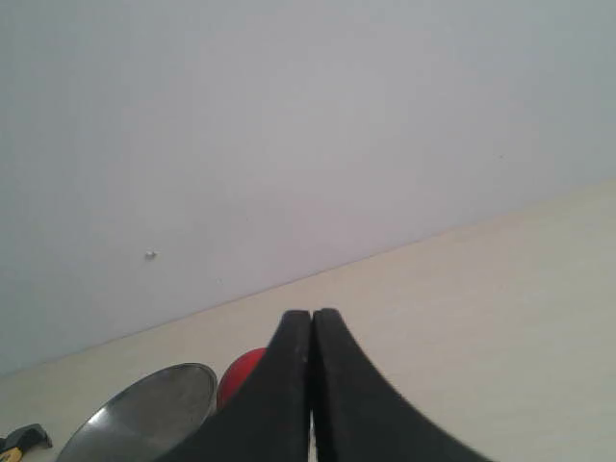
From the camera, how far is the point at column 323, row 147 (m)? 0.679 m
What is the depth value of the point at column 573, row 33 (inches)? 23.3 in
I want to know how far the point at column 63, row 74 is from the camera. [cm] 66.3 cm
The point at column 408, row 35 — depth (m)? 0.606 m
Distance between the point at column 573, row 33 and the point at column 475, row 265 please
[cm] 31.0 cm
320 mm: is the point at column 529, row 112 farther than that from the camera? Yes
